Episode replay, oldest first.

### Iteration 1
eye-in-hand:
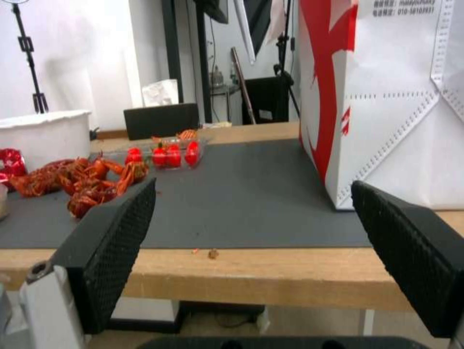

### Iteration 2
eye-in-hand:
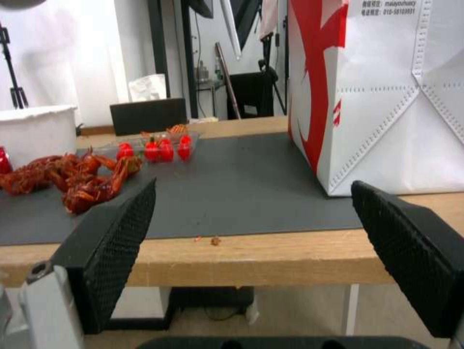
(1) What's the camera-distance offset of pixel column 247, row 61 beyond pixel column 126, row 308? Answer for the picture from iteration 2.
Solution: 1687 millimetres
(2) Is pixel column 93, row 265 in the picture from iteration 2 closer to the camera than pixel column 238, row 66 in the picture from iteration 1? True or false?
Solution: true
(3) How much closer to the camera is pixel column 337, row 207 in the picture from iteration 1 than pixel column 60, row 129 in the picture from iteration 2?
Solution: 279 millimetres
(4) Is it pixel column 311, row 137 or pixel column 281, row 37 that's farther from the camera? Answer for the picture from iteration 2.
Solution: pixel column 281, row 37
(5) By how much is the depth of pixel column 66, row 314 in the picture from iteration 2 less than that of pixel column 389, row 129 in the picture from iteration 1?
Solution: 186 millimetres
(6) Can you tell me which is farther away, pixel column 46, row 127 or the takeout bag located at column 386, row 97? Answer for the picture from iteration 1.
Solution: pixel column 46, row 127
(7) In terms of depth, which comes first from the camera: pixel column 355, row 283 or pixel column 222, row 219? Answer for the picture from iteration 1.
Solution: pixel column 355, row 283
